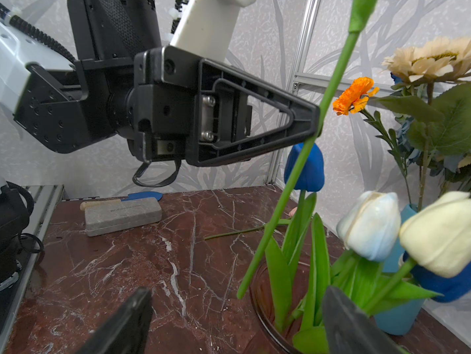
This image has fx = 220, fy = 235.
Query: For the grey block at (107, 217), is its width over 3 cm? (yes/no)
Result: Yes
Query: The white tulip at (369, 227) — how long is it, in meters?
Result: Approx. 0.040 m
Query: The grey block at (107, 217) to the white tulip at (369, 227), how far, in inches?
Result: Approx. 20.6 in
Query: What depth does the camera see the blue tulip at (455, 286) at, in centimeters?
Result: Approx. 13.4 cm
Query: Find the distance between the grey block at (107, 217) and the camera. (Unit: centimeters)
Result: Approx. 50.2 cm
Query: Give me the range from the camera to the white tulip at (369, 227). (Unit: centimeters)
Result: Approx. 14.0 cm
